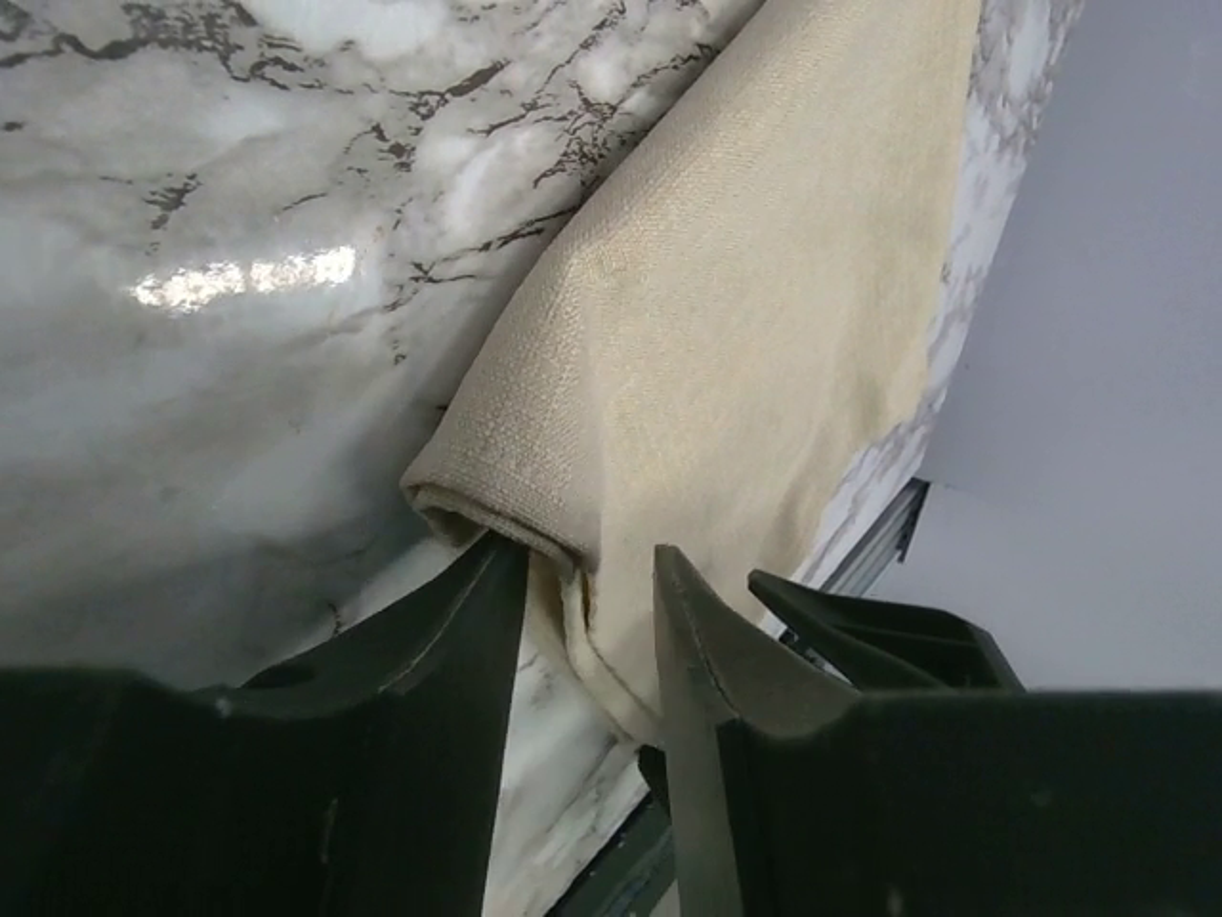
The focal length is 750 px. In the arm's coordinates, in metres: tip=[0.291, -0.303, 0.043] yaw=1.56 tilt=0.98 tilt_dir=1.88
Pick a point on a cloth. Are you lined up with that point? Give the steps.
Cloth: at (680, 383)
Going straight down, the gripper lands at: (578, 558)
Offset right in the image ≈ 0.072 m
Offset up in the image ≈ 0.002 m
Image right, in the arm's axes = (cos(yaw), sin(yaw)) = (cos(1.56), sin(1.56)) = (0.011, 1.000)
Image up, in the arm's axes = (-sin(yaw), cos(yaw)) = (-1.000, 0.011)
Move = offset right × image right + offset up × image up = 0.072 × (0.011, 1.000) + 0.002 × (-1.000, 0.011) = (-0.001, 0.072) m
Target = tip + move = (0.291, -0.303) + (-0.001, 0.072) = (0.290, -0.231) m
Distance to move = √((-0.001)² + 0.072²) = 0.072 m
Lined up (within 0.02 m)? 0.072 ≥ 0.02, so no
